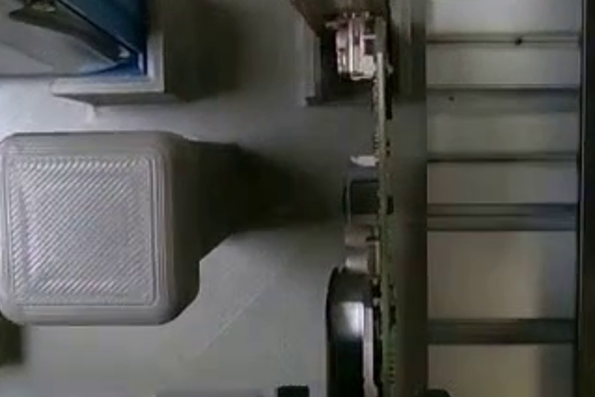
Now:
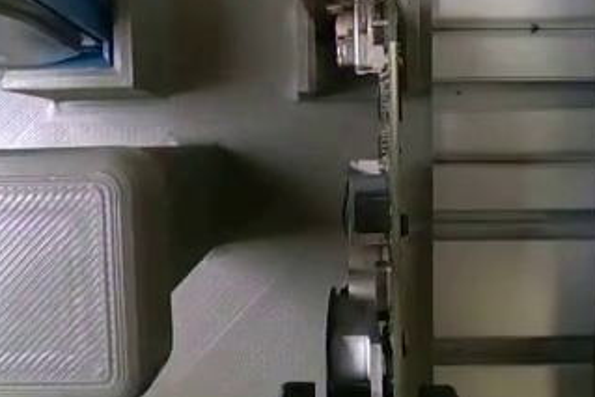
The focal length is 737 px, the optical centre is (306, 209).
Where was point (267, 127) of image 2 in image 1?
[280, 129]
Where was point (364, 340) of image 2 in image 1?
[358, 306]
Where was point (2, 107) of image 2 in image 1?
[48, 110]
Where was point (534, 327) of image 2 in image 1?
[519, 309]
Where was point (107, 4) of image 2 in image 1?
[141, 21]
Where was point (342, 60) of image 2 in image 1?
[342, 69]
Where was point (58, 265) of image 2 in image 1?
[117, 215]
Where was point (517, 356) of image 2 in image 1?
[504, 336]
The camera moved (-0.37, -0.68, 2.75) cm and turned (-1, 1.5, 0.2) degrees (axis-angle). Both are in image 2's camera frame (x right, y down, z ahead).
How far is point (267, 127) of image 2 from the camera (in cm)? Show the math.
Match in image 1: (280, 129)
Lens distortion: small
Without the rotation = (280, 129) rotated by (1, -1.5, -0.2) degrees = (260, 116)
Disparity in y = 116 - 127 = -11 px
Pixels from centre = 116 - 209 = -93 px
Depth = (focal length · move down - pixels from centre · move ahead) / disparity = (737 · (-0.68) - (-93) · 2.75) / (-11) = (-501.16 - (-255.75)) / (-11) = -245.41 / (-11) = 22.3 cm
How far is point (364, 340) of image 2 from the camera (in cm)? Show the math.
Match in image 1: (358, 306)
Lens distortion: small
Without the rotation = (358, 306) rotated by (1, -1.5, -0.2) degrees = (339, 293)
Disparity in y = 293 - 340 = -47 px
Pixels from centre = 293 - 209 = 84 px
Depth = (focal length · move down - pixels from centre · move ahead) / disparity = (737 · (-0.68) - 84 · 2.75) / (-47) = (-501.16 - 231) / (-47) = -732.16 / (-47) = 15.6 cm
